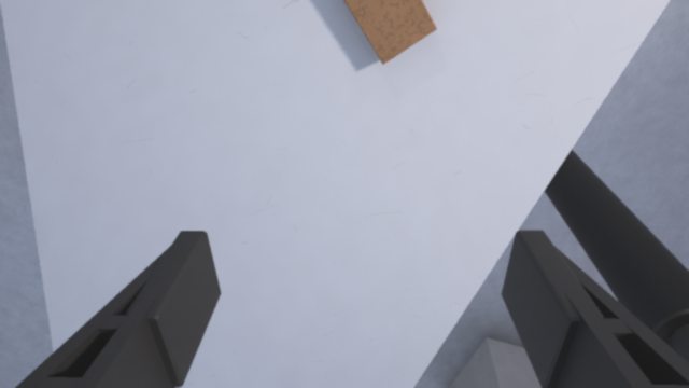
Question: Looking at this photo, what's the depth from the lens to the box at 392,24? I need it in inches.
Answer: Approximately 12.5in

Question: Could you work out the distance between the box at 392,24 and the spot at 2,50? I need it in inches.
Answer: Approximately 63.3in

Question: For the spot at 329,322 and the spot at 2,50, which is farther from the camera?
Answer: The spot at 2,50

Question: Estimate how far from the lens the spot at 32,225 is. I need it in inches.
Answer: Approximately 68.4in

